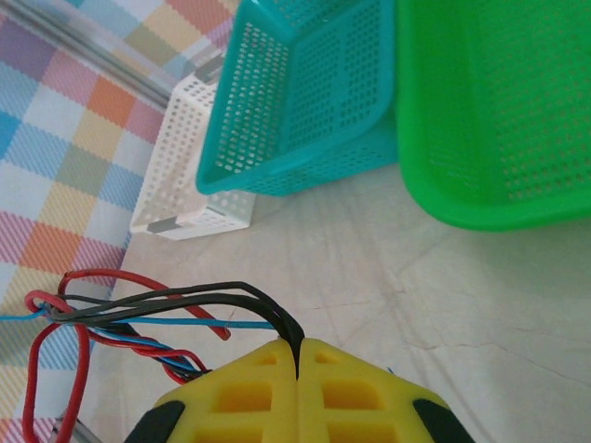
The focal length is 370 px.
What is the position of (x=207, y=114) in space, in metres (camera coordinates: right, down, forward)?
(-0.173, -0.209, 0.715)

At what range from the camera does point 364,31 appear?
0.491 meters

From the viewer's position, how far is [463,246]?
1.018 ft

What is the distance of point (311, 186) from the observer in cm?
44.3

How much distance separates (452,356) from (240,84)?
42.4 cm

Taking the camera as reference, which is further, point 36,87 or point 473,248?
point 36,87

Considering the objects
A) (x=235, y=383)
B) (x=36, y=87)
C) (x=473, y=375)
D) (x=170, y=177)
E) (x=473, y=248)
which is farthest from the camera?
(x=36, y=87)

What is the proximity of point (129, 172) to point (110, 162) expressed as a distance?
0.155 ft

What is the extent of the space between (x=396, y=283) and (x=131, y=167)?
717 mm

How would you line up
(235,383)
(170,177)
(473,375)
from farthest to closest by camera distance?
1. (170,177)
2. (473,375)
3. (235,383)

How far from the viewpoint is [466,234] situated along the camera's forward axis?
312mm

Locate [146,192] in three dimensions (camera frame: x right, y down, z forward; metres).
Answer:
(-0.247, -0.049, 0.603)

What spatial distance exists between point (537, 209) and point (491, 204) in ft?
0.353

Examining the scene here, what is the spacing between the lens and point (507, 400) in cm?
25.3

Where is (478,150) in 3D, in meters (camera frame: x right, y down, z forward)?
(0.159, -0.062, 0.318)

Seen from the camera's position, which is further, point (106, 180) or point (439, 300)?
point (106, 180)

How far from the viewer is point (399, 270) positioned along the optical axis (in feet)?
1.118

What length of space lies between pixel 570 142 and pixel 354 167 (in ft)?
0.595

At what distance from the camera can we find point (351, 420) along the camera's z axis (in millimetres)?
59

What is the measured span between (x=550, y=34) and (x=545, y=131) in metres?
0.097

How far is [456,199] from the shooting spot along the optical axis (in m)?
0.235

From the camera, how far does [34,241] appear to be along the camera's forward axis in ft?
2.262
